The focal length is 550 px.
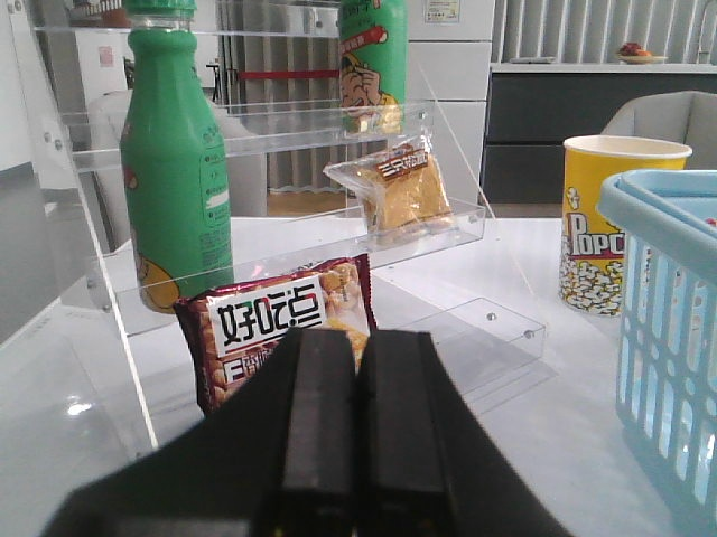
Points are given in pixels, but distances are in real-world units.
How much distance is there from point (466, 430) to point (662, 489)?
0.350m

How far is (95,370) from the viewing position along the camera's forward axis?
1.621 ft

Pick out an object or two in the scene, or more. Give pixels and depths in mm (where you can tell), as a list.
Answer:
- popcorn cup (593, 204)
- maroon-edged snack packet (280, 335)
- bread (406, 192): 489 mm
- green bottle (174, 169): 342 mm

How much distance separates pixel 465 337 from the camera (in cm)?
55.4

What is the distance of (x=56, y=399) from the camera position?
451 mm

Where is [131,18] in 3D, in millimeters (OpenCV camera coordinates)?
(-131, -130, 320)

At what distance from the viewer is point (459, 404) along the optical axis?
0.088 meters

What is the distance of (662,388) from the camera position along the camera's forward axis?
13.57 inches

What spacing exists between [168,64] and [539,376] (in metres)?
0.386

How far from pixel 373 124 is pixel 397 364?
434 millimetres

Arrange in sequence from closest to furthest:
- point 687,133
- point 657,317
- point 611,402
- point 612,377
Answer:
point 657,317 < point 611,402 < point 612,377 < point 687,133

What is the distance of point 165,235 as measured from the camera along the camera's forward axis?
0.356m

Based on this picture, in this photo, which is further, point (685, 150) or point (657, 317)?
point (685, 150)

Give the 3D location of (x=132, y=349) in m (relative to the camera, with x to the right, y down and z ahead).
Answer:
(-0.218, 0.102, 0.531)

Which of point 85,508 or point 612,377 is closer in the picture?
point 85,508

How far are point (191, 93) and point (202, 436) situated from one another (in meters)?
0.305

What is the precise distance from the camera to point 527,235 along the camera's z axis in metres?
0.857

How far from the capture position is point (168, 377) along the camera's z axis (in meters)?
0.484
